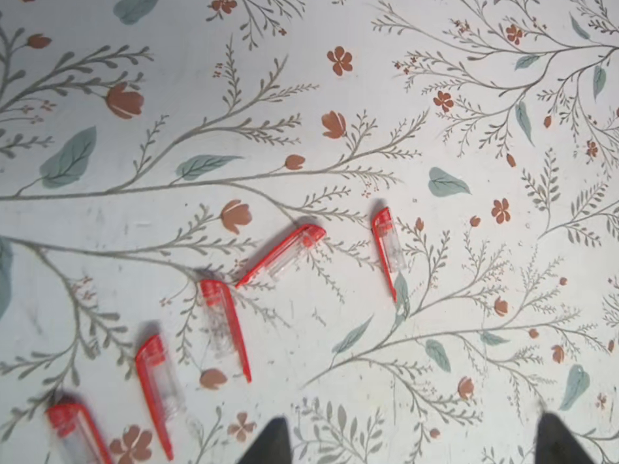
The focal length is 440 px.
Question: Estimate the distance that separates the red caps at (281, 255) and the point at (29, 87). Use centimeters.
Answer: 13.4 cm.

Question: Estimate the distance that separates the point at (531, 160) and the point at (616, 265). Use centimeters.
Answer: 10.7 cm.

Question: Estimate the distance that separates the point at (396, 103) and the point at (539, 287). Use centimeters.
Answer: 15.4 cm.

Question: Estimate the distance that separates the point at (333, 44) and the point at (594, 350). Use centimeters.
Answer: 26.9 cm.

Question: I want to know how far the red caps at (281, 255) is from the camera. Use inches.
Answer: 9.6 in.

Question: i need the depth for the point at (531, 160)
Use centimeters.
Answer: 29.1 cm.

